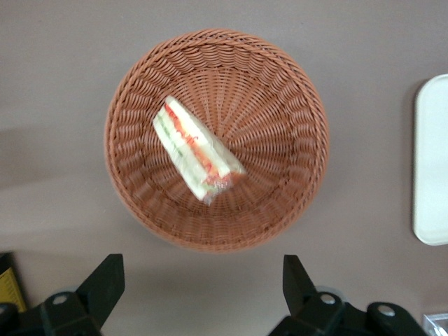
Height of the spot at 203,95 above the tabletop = 1.6 centimeters.
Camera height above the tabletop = 40.5 centimeters.
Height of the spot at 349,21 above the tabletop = 0.0 centimeters.
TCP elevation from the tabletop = 26.0 centimeters.
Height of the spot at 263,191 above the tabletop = 1.7 centimeters.
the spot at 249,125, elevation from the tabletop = 2.0 centimeters.
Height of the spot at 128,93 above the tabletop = 5.1 centimeters.
